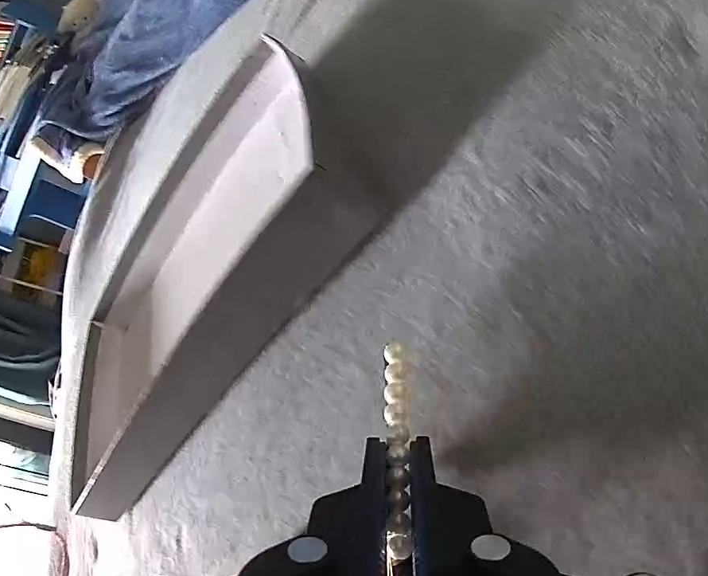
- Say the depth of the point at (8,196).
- About 1384 millimeters
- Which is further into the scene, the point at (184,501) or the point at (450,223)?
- The point at (184,501)
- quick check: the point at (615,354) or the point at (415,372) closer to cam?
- The point at (615,354)
